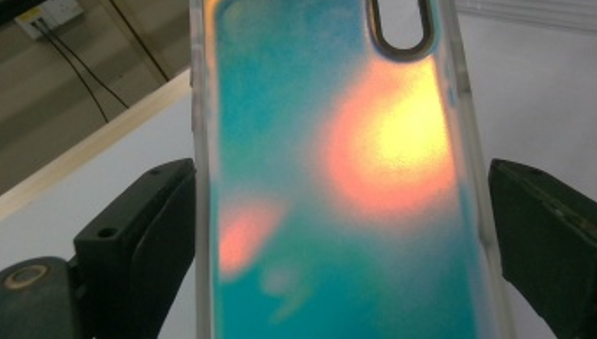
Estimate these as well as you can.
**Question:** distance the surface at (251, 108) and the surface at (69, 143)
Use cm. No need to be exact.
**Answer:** 146 centimetres

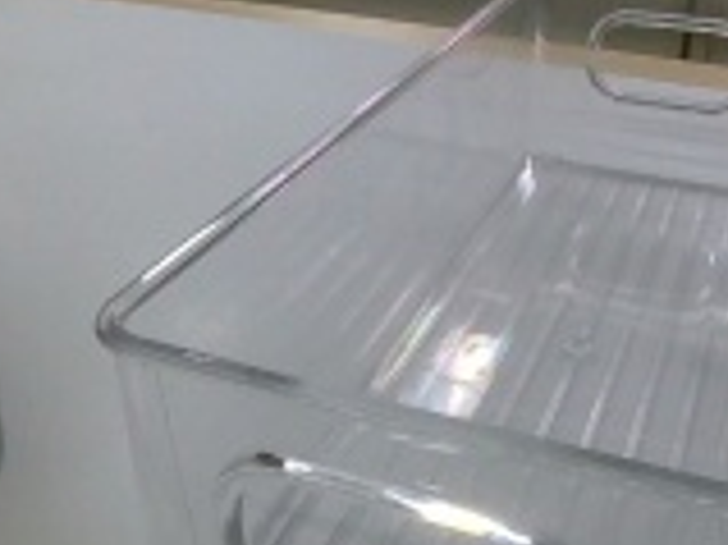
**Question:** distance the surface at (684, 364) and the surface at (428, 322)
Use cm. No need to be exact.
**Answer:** 7 centimetres

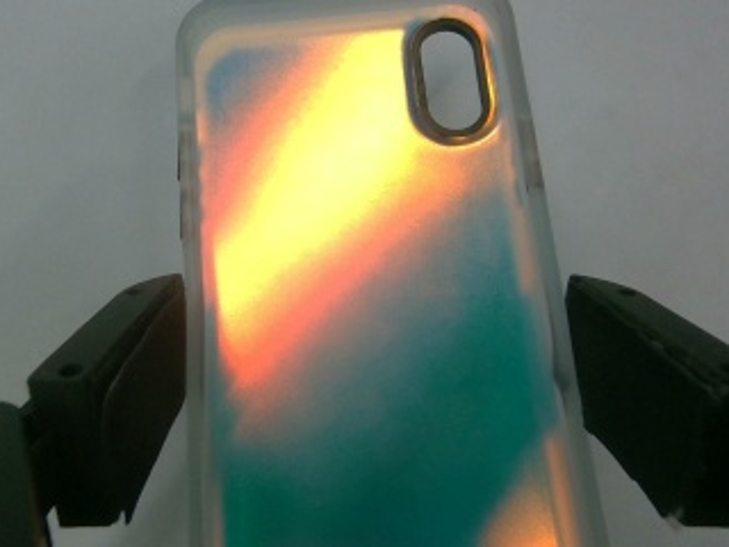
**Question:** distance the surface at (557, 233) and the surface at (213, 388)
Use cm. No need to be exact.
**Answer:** 9 centimetres

